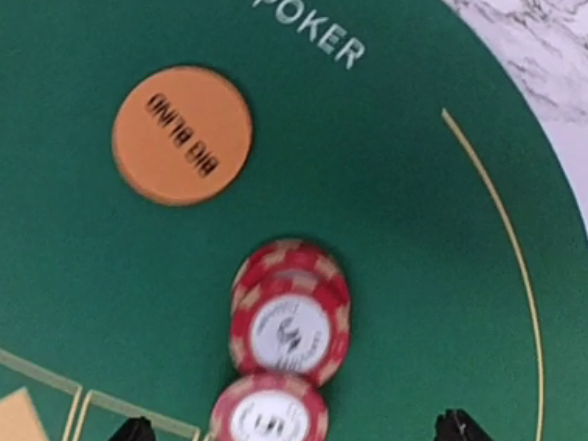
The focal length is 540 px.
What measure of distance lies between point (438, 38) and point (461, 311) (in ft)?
0.356

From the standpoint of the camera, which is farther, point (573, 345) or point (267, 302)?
point (573, 345)

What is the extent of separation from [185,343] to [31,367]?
59mm

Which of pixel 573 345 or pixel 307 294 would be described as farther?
pixel 573 345

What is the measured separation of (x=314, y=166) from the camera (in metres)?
0.193

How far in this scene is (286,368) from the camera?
0.177m

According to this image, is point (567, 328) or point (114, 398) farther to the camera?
point (567, 328)

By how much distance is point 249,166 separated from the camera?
19.0cm

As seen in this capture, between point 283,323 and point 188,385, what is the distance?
4.2 cm

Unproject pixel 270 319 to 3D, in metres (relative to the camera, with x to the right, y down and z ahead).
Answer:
(-0.008, 0.033, 0.177)

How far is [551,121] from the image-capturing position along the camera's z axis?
20.8 cm

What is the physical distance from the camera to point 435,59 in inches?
7.94

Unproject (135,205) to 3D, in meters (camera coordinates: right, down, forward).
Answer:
(-0.056, -0.005, 0.184)

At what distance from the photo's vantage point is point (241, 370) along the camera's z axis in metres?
0.178

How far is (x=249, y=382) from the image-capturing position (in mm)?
174

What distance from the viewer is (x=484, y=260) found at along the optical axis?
197mm

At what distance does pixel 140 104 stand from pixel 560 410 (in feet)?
0.681

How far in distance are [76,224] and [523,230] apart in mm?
170

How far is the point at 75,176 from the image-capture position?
18.3 cm

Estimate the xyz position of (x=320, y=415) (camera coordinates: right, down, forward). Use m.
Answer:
(0.009, 0.067, 0.175)
